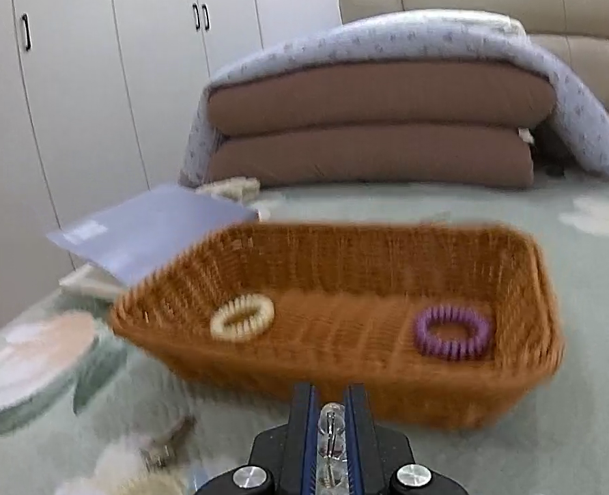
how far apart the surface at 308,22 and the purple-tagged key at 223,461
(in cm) no purple-tagged key visible
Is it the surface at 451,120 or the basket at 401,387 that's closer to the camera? the basket at 401,387
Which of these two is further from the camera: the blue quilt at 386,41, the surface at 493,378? the blue quilt at 386,41
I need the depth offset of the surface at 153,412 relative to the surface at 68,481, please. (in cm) 5.8 cm
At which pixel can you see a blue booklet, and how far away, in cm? 148,230, 52.9 cm
